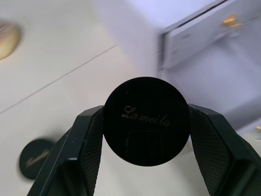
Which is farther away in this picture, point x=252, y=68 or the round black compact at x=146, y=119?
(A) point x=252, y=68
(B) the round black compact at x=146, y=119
(A)
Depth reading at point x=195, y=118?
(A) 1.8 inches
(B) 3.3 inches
(B)
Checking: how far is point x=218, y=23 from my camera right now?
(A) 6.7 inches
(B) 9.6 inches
(A)
